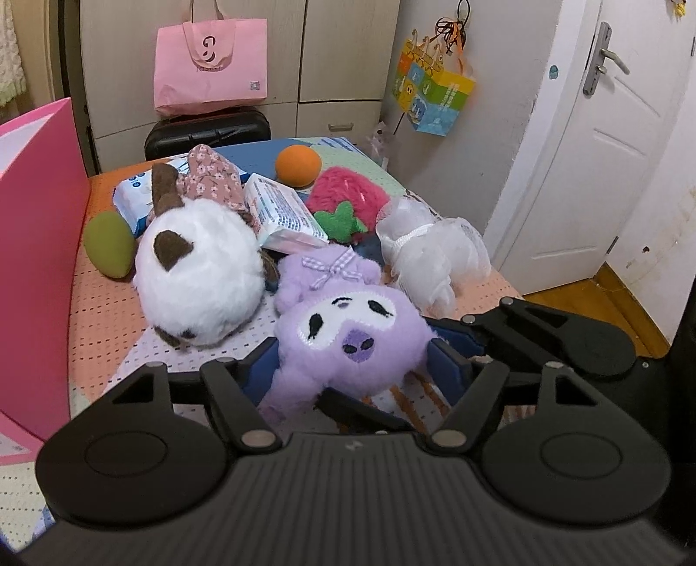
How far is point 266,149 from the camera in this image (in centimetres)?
36.1

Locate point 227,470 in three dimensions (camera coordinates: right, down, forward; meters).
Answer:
(-0.024, 0.039, 0.051)

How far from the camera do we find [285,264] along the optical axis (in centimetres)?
19.2

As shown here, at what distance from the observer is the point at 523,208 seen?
0.804 metres

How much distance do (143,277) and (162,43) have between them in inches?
33.65

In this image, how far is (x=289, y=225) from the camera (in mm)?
193

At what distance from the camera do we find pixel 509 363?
139 millimetres

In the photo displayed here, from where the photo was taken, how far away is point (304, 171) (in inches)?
11.23

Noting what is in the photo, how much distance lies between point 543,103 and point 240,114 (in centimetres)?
77.2

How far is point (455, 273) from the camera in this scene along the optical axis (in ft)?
0.629

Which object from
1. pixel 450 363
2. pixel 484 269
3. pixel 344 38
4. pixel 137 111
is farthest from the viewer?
pixel 344 38

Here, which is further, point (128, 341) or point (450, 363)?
point (128, 341)

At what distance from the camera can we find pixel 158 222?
0.452 ft

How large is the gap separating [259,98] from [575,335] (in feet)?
2.864

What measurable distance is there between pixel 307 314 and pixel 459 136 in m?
0.850

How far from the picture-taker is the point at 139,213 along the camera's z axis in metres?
0.221

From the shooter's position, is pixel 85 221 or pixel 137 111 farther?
pixel 137 111

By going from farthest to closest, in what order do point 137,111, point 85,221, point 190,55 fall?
point 137,111 > point 190,55 > point 85,221

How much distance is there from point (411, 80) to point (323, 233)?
803 mm

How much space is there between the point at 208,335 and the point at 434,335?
10.9 cm

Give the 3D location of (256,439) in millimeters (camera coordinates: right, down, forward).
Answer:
(-20, 37, 61)

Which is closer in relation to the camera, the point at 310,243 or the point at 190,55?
the point at 310,243

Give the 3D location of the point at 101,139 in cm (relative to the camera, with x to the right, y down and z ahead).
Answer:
(-77.0, -39.9, 71.6)
